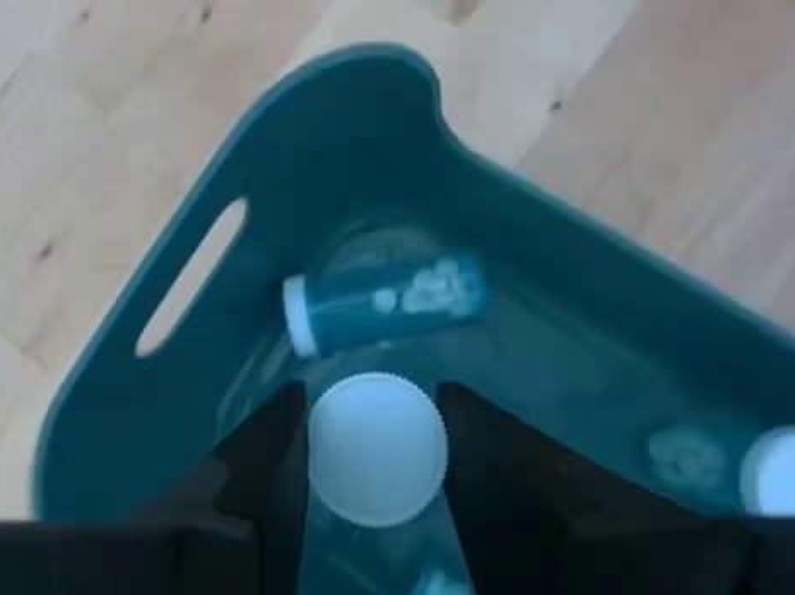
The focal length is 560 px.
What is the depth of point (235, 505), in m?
0.061
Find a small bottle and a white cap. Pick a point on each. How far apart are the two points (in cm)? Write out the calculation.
Small bottle: pixel (353, 308), depth ≈ 17.3 cm
White cap: pixel (376, 430), depth ≈ 9.8 cm
Offset in the image plane ≈ 2.2 cm
Depth offset = 17.3 - 9.8 = 7.5 cm
Straight-line distance = sqrt(offset in the image plane^2 + depth offset^2) = sqrt(2.2^2 + 7.5^2) = 7.8 cm
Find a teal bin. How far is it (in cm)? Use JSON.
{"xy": [612, 351], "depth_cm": 18.2}
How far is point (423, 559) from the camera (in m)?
0.182
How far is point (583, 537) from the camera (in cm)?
5.5
